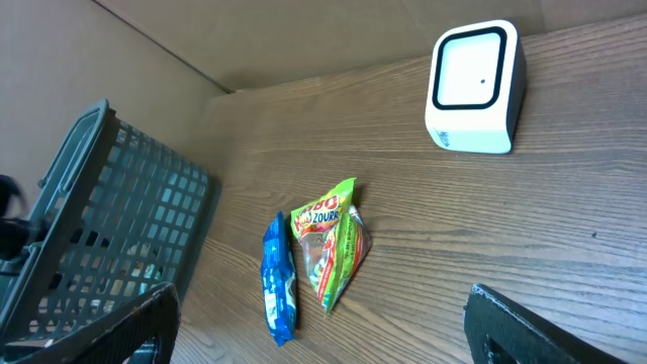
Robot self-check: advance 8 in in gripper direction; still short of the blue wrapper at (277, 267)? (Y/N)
Y

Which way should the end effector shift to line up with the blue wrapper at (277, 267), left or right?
I'd say left.

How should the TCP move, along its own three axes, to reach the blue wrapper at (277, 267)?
You'd move 2.6 in left, 9.7 in down and 12.4 in forward.

